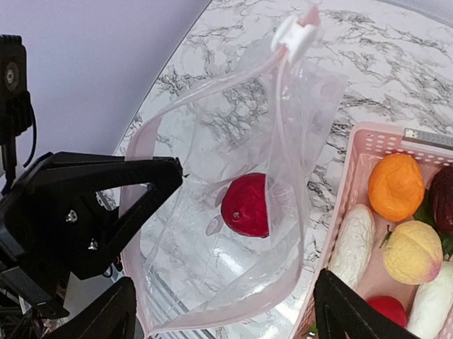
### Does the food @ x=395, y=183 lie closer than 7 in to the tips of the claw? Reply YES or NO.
NO

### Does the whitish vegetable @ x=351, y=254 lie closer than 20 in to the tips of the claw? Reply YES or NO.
YES

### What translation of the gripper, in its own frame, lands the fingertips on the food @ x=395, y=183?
8.1 in to the right; 1.3 in down; 5.6 in forward

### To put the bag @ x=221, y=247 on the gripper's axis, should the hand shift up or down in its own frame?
down

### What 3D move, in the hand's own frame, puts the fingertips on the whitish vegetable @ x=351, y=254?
6.1 in to the right; 4.5 in down; 4.6 in forward

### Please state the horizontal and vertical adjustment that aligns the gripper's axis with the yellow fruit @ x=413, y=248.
8.1 in to the right; 3.0 in down

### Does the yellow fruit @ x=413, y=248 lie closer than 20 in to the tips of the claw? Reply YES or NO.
YES

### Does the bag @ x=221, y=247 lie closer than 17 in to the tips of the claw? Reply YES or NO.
YES

